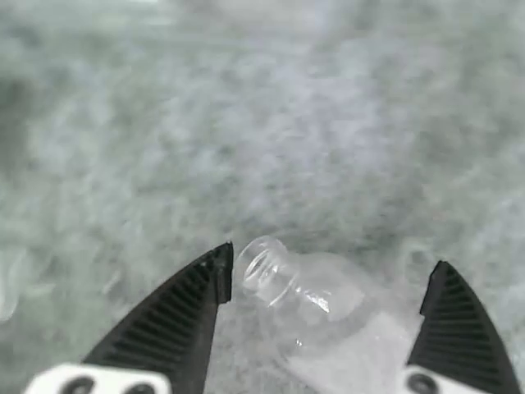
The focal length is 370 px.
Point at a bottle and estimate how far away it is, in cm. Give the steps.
Location: (340, 330)
Endpoints: (284, 367), (356, 264)
Apparent size = √((356 - 284)² + (367 - 264)²) = 126 px
Physical size ≈ 5.6 cm
Depth = focal length × physical size / apparent size = 370 × 5.6 / 126 = 16.4 cm
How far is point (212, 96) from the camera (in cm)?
12.2
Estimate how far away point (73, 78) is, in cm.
11.4
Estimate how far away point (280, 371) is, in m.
0.16
